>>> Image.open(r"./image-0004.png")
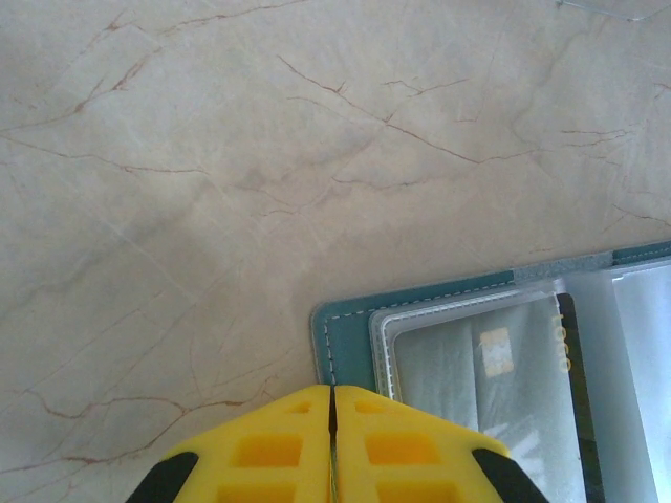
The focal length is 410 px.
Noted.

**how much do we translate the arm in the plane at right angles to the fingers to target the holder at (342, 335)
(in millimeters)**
2 millimetres to the right and 13 millimetres up in the gripper's own frame.

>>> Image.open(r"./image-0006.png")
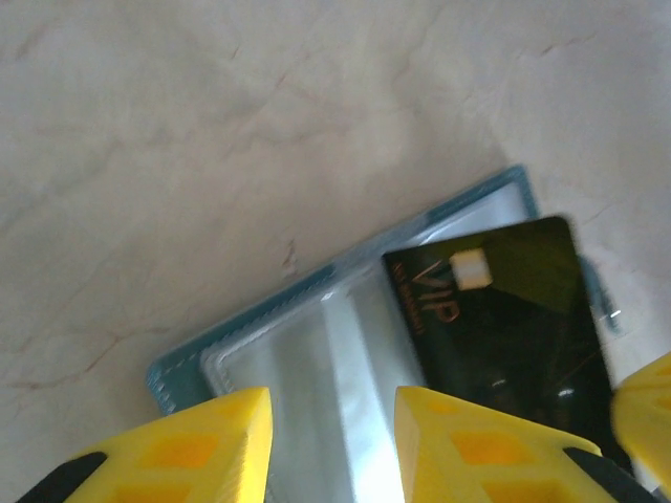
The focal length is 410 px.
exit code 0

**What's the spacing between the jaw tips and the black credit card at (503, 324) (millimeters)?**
59 millimetres.

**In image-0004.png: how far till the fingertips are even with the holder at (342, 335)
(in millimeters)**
It's 10 millimetres.

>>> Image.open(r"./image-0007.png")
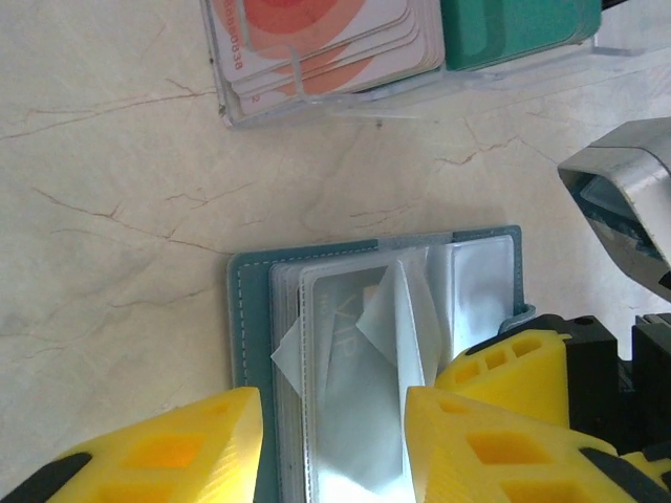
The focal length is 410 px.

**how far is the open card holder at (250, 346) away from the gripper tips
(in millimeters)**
roughly 39 millimetres

